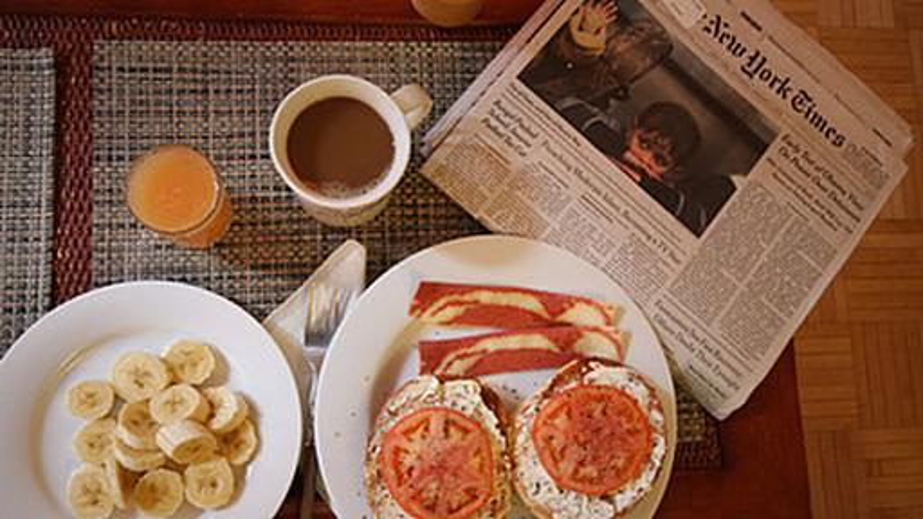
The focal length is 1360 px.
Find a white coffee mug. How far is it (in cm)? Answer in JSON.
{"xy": [386, 109], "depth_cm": 89.6}
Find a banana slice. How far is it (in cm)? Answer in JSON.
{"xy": [186, 442], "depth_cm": 87.0}
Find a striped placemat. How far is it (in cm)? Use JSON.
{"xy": [260, 199], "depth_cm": 94.7}
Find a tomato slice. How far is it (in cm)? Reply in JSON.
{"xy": [592, 438], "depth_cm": 87.7}
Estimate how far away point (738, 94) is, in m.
0.986
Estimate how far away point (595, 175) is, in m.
0.971
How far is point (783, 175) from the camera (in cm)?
98.8
